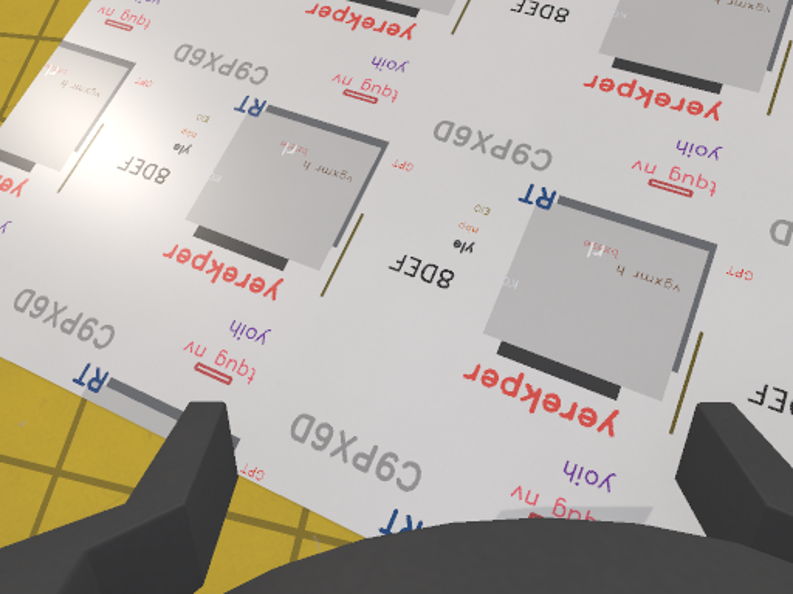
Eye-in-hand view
<question>To point the jaws dead-on at the spot at (623, 22), how much should they move horizontally and vertically in the tool frame? Use inches. Answer in a sentence.</question>
<answer>Slide 1.7 inches to the right and 2.3 inches up.</answer>
<question>If I wanted my jaws lined up with the spot at (776, 252), how far would I slide sideways? Use inches. Tell me briefly.</question>
<answer>Maybe 2.6 inches to the right.</answer>
<question>From the tips of the fingers, how far forward along the approach axis is the spot at (776, 252)? Use inches. Tell me briefly.</question>
<answer>Around 1.3 inches to go.</answer>
<question>How much do the fingers need to go left or right to get in line with the spot at (250, 457)? Use inches. Answer in a sentence.</question>
<answer>It comes to 1.6 inches to the left.</answer>
